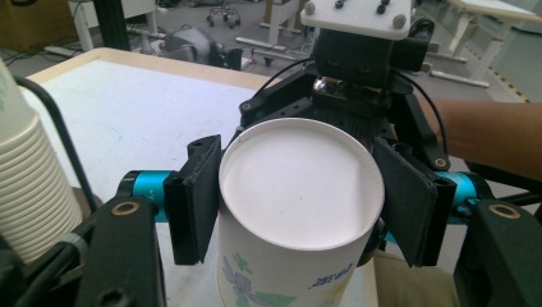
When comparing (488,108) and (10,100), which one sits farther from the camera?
(488,108)

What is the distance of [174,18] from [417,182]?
3.467 m

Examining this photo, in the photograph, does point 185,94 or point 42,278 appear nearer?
point 42,278

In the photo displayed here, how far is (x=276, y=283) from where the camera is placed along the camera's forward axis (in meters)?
0.082

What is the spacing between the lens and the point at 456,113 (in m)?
0.261

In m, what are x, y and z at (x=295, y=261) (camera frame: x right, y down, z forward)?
(0.007, 0.030, 0.076)

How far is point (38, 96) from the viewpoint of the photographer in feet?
0.596

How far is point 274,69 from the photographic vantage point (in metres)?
2.203

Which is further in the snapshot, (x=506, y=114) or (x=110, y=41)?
(x=110, y=41)

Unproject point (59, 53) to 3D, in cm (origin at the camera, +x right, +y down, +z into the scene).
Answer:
(-152.6, -72.3, 198.1)

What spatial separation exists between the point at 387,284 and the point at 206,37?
1.943 metres

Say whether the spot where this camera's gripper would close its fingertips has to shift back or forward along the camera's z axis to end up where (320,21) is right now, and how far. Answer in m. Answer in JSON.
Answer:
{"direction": "forward", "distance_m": 0.026}

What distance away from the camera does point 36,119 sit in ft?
0.586

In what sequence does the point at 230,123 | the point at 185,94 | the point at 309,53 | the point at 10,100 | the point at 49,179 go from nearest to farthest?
1. the point at 10,100
2. the point at 49,179
3. the point at 230,123
4. the point at 185,94
5. the point at 309,53

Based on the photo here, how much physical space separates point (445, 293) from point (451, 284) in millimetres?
21

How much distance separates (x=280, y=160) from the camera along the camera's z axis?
3.79 inches

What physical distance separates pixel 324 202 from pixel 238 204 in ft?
0.087

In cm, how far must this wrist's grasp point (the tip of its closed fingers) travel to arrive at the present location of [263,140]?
2.1

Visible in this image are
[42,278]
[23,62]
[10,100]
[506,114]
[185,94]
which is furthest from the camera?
[23,62]

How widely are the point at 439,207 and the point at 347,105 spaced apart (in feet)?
0.365

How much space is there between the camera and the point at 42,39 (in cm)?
202.5

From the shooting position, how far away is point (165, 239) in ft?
0.808

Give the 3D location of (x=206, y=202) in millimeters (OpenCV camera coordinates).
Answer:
(-20, 15, 85)

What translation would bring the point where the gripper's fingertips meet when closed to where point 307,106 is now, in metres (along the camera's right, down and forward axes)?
(0.014, -0.037, 0.066)

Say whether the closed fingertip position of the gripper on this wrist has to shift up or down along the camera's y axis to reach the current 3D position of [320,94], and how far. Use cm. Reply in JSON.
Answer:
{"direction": "up", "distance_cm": 4.5}

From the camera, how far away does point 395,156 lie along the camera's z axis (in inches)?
3.55
